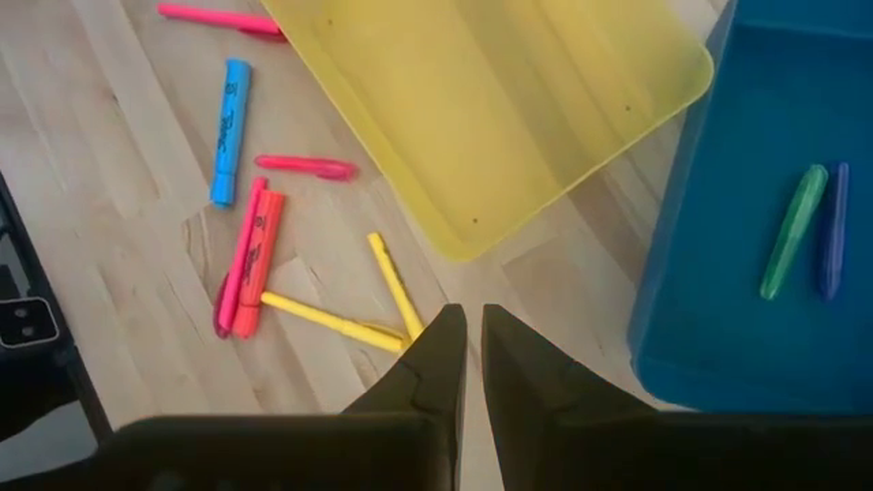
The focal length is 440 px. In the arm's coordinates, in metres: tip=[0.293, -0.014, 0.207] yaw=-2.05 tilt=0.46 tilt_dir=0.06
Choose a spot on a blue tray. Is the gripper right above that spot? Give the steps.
Blue tray: pixel (764, 205)
Going straight down, the gripper lands at: (520, 282)
Gap right in the image ≈ 0.159 m
Gap up in the image ≈ 0.053 m
Image right, in the arm's axes = (cos(yaw), sin(yaw)) = (cos(-2.05), sin(-2.05)) = (-0.461, -0.887)
Image up, in the arm's axes = (-sin(yaw), cos(yaw)) = (0.887, -0.461)
Move = gap right × image right + gap up × image up = 0.159 × (-0.461, -0.887) + 0.053 × (0.887, -0.461) = (-0.026, -0.165) m
New position = tip + move = (0.293, -0.014) + (-0.026, -0.165) = (0.267, -0.179) m
Length of the move = √((-0.026)² + (-0.165)²) = 0.167 m
Lined up (within 0.02 m)? 0.167 ≥ 0.02, so no
